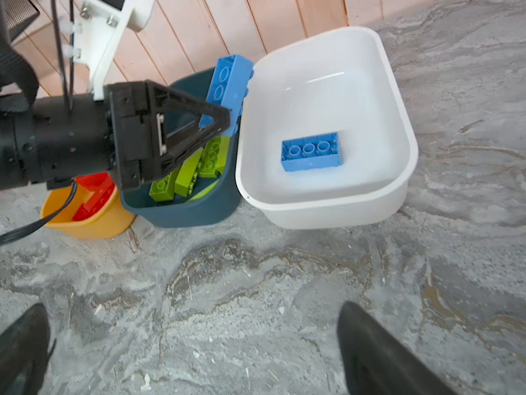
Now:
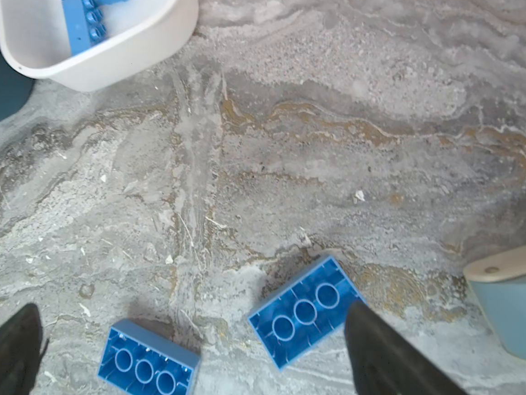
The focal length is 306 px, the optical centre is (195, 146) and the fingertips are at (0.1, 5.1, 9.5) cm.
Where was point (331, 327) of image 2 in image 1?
out of view
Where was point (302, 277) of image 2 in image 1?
out of view
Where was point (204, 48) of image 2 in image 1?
[407, 227]
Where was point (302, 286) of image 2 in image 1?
out of view
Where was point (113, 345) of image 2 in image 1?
out of view
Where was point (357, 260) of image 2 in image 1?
out of view
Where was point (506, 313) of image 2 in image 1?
out of view
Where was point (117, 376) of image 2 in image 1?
out of view
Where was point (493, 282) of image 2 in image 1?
out of view
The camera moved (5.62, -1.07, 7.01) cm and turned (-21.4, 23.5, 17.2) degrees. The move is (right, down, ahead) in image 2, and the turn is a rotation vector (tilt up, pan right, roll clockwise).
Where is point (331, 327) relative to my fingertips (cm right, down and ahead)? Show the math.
Same point in image 1: out of view, so can't triangulate
Depth by eye ≈ 18.2 cm
Right of the camera ≈ 8.1 cm
Down from the camera ≈ 10.1 cm
Offset = (right, down, depth) - fingertips = (8.1, 10.1, 18.2) - (0.1, 5.1, 9.5) = (8.0, 5.0, 8.7) cm
Between the fingers? no
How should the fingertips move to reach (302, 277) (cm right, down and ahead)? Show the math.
Same point in image 1: out of view, so can't triangulate
Depth by eye ≈ 18.8 cm
Right of the camera ≈ 6.6 cm
Down from the camera ≈ 7.5 cm
Offset = (right, down, depth) - fingertips = (6.6, 7.5, 18.8) - (0.1, 5.1, 9.5) = (6.5, 2.4, 9.3) cm
Between the fingers? no
